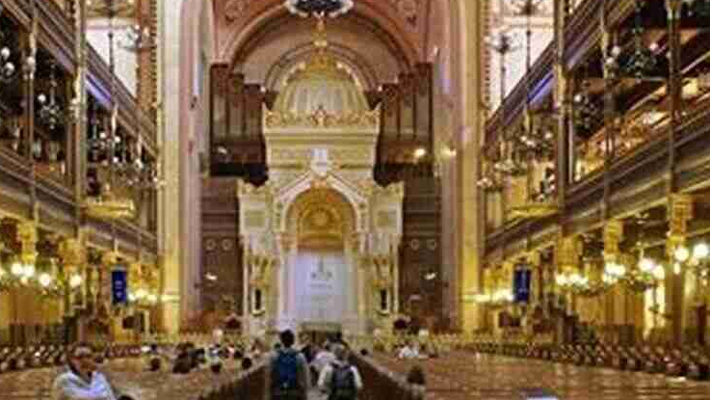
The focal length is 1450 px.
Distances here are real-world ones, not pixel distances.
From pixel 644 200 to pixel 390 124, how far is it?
36066mm

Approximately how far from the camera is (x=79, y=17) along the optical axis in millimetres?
33628

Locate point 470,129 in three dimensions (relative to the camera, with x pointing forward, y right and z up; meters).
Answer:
(48.93, 3.89, 2.37)

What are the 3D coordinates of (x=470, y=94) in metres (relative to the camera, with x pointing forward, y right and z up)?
(49.13, 3.91, 3.55)

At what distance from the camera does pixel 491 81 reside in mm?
48646

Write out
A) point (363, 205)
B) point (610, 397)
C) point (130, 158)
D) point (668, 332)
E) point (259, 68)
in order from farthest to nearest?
point (259, 68), point (363, 205), point (130, 158), point (668, 332), point (610, 397)

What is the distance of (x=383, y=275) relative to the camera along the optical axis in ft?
174

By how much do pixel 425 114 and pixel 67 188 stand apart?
30.2 m

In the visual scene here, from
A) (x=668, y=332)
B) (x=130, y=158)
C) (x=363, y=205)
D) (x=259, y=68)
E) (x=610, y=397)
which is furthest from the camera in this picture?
(x=259, y=68)

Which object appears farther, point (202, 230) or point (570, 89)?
point (202, 230)

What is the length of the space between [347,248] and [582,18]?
24640 mm

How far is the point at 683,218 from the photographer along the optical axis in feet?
74.9

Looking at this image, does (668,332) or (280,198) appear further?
(280,198)

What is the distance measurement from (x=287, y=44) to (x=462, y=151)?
15.8m

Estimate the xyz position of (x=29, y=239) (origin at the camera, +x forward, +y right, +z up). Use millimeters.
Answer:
(27791, -6270, -761)

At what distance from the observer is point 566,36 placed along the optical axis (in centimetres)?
3359

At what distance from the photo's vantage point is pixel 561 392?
13.5 metres

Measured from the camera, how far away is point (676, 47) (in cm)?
2343

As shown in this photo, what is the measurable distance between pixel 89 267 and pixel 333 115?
19969 mm

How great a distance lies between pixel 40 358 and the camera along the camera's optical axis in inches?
1016

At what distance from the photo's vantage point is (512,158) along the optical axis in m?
38.0

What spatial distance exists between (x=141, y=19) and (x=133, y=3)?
585 mm

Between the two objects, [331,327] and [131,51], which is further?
[331,327]
